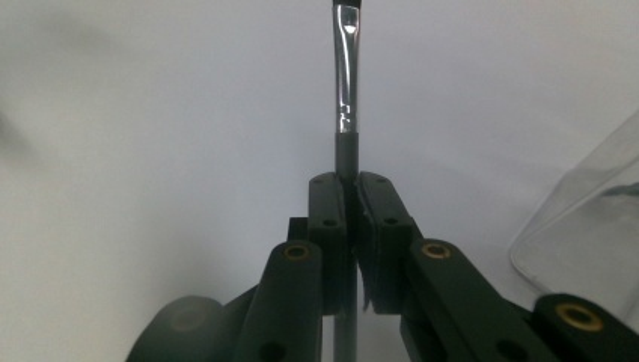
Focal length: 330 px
Query: Work out which of the surface at (139, 281) and the handle at (345, 162) is closer to the camera.
Result: handle at (345, 162)
Query: Work out which of the surface at (23, 156) and the surface at (600, 134) is closer to the camera.
Result: surface at (600, 134)
Query: Work out which of the surface at (483, 263) and the surface at (412, 172) is closer to the camera.
Result: surface at (483, 263)
Query: Let me know the depth of the surface at (580, 138). [cm] Just the number.
Result: 15.3
